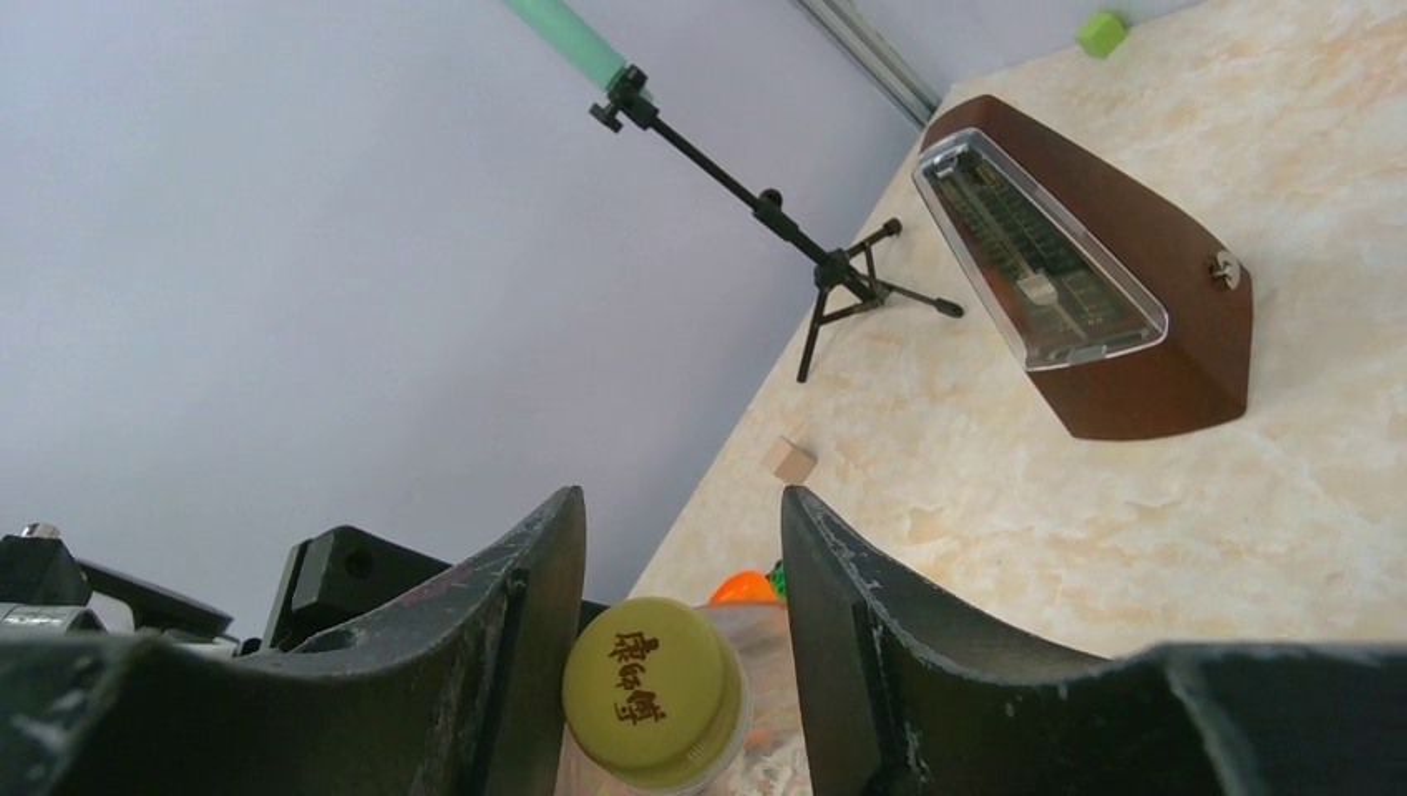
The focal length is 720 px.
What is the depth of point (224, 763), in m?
0.039
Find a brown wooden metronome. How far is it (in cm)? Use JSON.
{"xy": [1110, 286], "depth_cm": 33.9}
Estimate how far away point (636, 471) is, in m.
0.814
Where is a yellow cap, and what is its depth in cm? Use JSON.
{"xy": [652, 680], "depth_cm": 11.8}
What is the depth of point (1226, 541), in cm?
33.3
